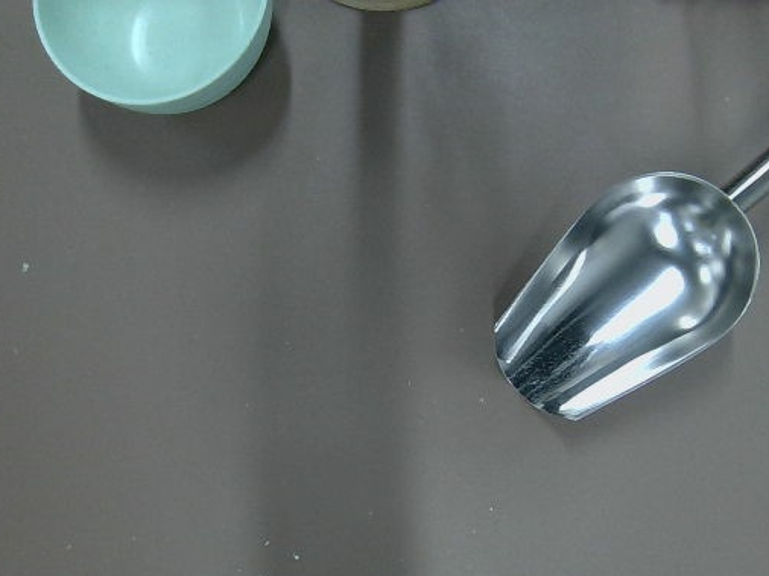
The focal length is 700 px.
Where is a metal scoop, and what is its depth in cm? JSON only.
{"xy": [651, 277], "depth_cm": 38.7}
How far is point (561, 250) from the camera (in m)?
0.381
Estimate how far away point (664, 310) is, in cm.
38.5
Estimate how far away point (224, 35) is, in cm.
42.6
